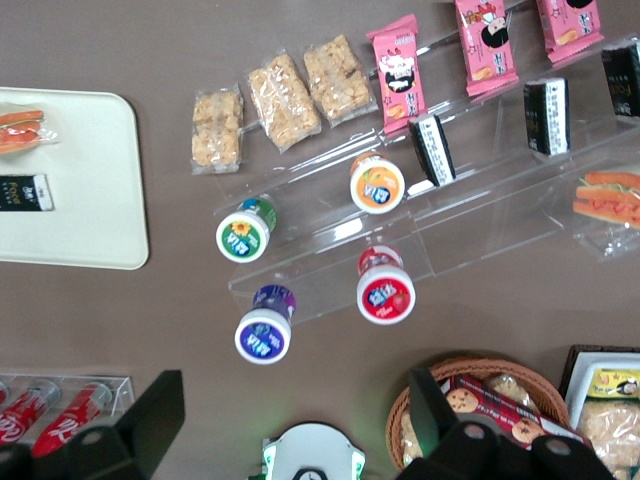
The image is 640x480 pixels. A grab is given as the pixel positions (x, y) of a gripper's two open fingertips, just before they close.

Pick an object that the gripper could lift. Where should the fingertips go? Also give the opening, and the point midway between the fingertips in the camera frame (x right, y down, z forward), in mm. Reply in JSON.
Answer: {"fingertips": [[212, 231], [284, 238]], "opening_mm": 83, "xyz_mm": [-87, -6, 445]}

